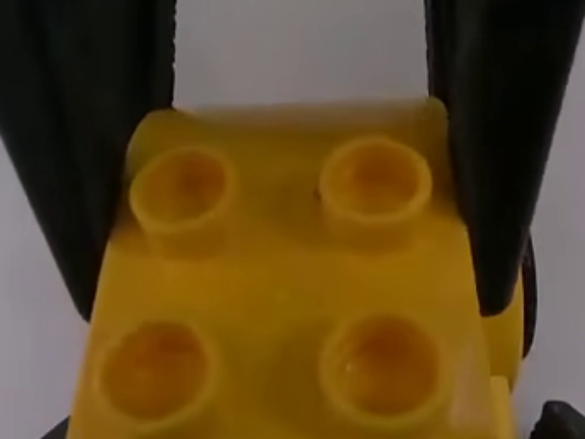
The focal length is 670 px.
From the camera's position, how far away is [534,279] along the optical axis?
0.114 m

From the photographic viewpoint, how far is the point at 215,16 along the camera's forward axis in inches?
6.37

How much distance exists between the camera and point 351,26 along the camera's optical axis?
15.6 cm

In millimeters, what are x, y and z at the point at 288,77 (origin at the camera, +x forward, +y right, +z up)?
(148, -1, 32)

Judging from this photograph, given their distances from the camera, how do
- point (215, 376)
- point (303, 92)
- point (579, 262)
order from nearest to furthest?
point (215, 376) → point (579, 262) → point (303, 92)

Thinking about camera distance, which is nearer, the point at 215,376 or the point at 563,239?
the point at 215,376

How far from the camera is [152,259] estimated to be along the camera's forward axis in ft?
0.200

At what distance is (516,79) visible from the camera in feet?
0.173

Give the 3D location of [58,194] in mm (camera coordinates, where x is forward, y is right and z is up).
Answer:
(61, -21, 2)

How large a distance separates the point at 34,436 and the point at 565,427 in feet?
0.270

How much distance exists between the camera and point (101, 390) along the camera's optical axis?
52 millimetres

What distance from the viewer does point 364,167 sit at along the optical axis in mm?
61

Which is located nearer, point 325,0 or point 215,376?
point 215,376

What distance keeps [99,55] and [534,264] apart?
84 mm

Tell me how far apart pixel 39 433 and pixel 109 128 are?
6.9 centimetres

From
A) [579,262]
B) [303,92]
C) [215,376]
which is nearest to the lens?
[215,376]

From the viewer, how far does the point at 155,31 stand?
0.079 meters

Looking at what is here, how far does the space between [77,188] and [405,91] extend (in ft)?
0.317

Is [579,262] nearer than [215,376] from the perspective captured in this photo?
No

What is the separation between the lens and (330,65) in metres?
0.149

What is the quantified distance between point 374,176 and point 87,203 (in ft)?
0.088

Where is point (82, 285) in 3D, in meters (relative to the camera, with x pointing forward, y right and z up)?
(0.067, -0.021, -0.006)
